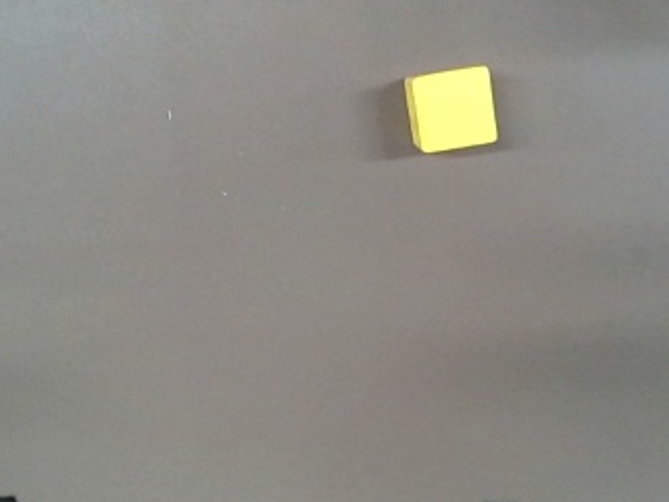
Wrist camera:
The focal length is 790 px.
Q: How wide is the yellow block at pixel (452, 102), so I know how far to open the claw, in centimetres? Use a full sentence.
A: A grasp on the yellow block at pixel (452, 102) requires a jaw opening of about 5.4 cm.
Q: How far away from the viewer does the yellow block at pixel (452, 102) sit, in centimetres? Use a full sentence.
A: From the viewpoint of this photo, the yellow block at pixel (452, 102) is 50.4 cm away.
